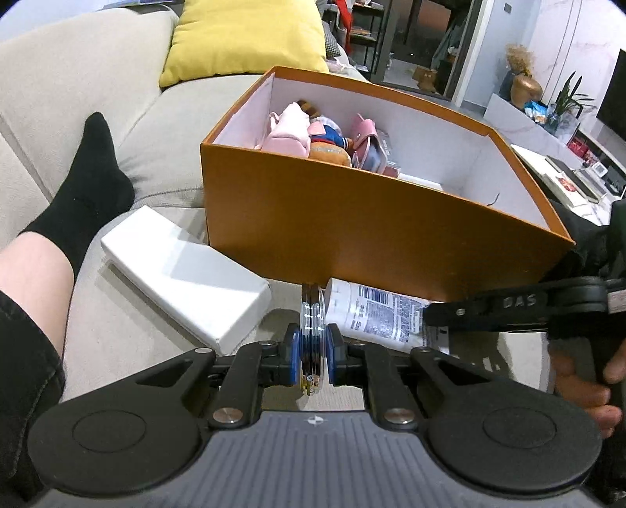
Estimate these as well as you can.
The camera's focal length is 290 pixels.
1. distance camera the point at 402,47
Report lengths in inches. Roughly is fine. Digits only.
111
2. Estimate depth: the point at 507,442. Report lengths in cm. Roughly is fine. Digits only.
4
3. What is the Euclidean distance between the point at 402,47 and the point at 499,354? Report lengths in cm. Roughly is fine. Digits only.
389
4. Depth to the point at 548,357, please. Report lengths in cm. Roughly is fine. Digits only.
22
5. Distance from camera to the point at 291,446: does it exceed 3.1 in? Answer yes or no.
no
